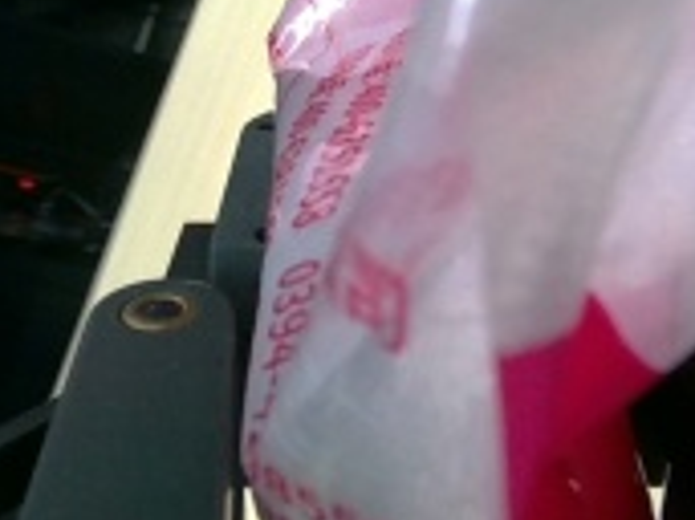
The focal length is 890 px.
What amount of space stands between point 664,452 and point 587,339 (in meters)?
0.03

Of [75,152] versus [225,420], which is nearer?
[225,420]

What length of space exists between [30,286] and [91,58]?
0.44 m

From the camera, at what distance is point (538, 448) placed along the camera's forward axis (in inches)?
2.43

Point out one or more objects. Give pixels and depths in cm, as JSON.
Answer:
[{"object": "bag", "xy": [473, 302], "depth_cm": 5.7}]

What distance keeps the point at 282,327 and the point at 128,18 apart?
2.14 m

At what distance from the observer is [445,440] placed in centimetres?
6.2

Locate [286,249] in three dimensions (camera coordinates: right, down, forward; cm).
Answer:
(-0.6, -0.1, 8.1)

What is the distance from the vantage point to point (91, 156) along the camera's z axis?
1977 mm

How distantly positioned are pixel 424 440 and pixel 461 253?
0.01m

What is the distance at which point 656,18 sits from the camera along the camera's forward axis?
52 millimetres

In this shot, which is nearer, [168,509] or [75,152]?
[168,509]

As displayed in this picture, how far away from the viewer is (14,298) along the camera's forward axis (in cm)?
157.7

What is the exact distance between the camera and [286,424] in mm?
71

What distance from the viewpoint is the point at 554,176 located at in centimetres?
5.5

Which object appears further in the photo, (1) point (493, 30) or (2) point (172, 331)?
(2) point (172, 331)

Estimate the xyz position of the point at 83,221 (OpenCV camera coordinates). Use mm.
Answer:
(-576, -87, 1937)

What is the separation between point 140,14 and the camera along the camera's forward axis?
2.08 metres
